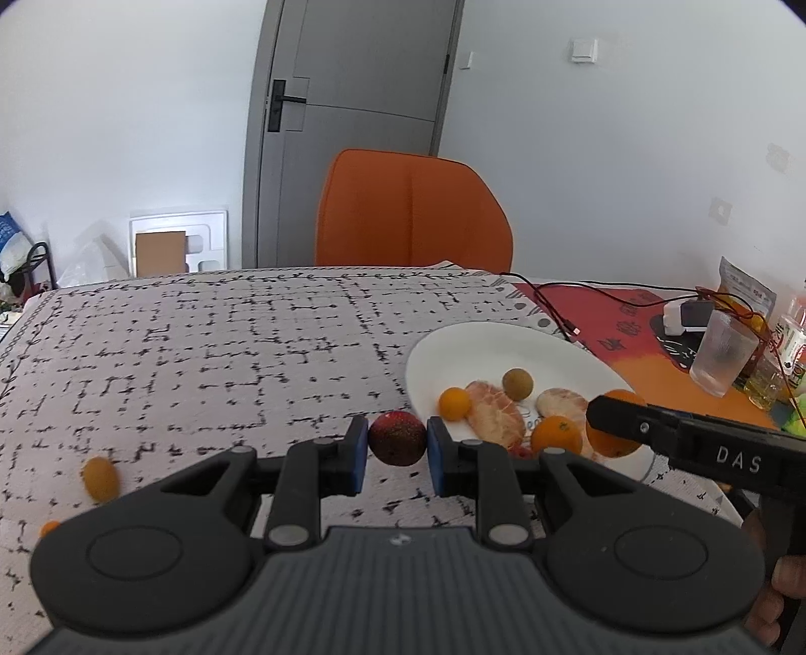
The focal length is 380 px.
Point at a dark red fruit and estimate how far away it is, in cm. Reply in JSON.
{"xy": [396, 435], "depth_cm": 13.5}
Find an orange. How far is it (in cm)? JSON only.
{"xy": [605, 444], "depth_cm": 17.7}
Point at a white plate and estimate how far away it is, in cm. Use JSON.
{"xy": [454, 355], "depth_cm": 31.5}
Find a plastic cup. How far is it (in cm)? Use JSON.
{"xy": [718, 355], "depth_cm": 37.9}
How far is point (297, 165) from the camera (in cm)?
146.2
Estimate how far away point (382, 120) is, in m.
1.486
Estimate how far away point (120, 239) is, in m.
1.295
